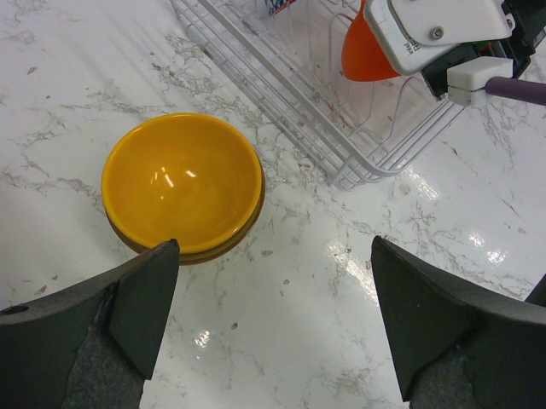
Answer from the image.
> In terms of distance from the camera, by what margin does the marble table at (341, 324) exceed the yellow-orange bowl at (182, 183)?
Approximately 48 mm.
> Tell me whether the spot at (27, 363) is closer to the camera than the spot at (500, 141). (Y/N)
Y.
> Depth check: is the spot at (223, 181) in front of the spot at (201, 67) from the camera's point of view? (Y/N)
Y.
> For this image, determine the depth of the spot at (321, 209).
Approximately 347 mm.
